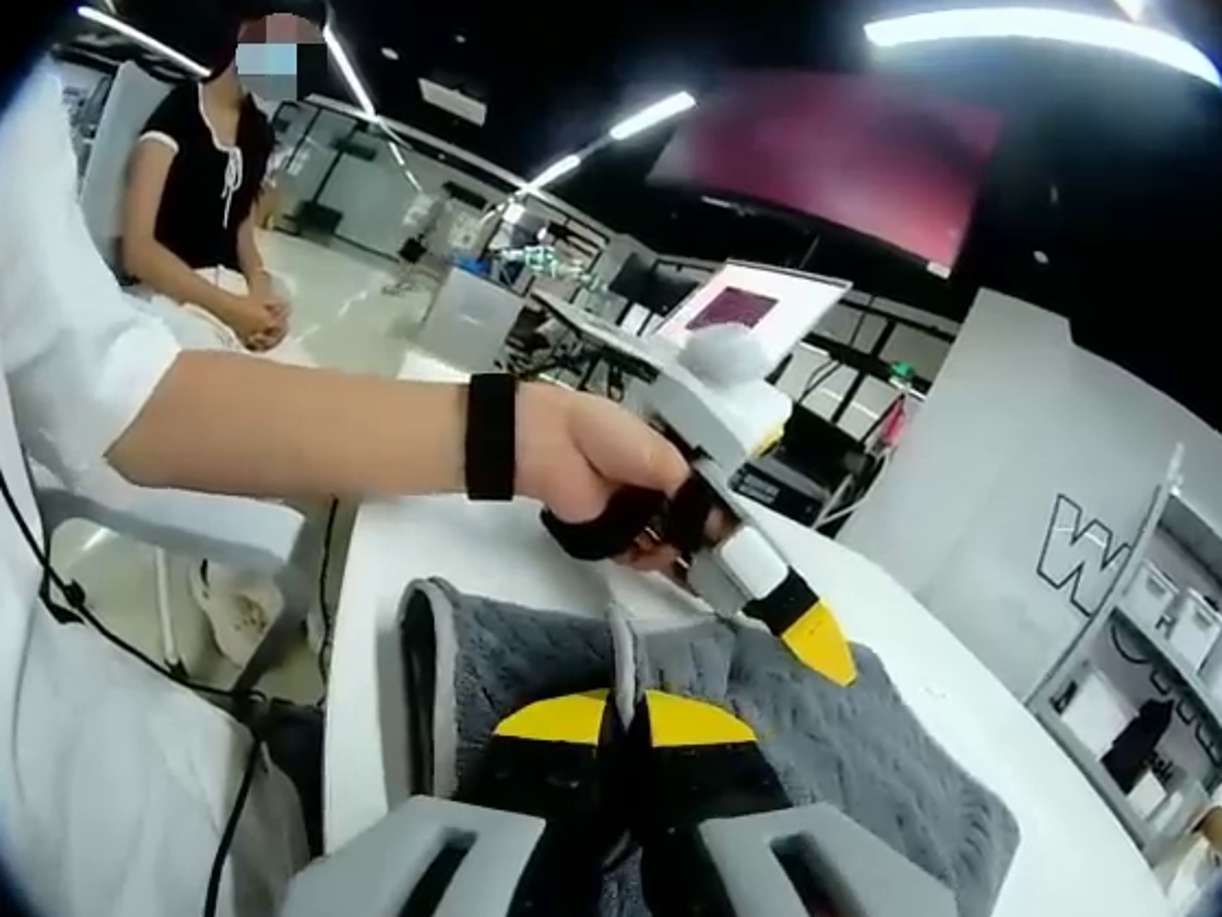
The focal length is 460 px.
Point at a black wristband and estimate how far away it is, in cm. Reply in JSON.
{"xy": [492, 389], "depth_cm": 20.2}
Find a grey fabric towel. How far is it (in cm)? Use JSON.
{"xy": [845, 745], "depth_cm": 19.7}
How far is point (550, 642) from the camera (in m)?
0.160
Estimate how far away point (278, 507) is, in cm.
28.5
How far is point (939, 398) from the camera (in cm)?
228.5
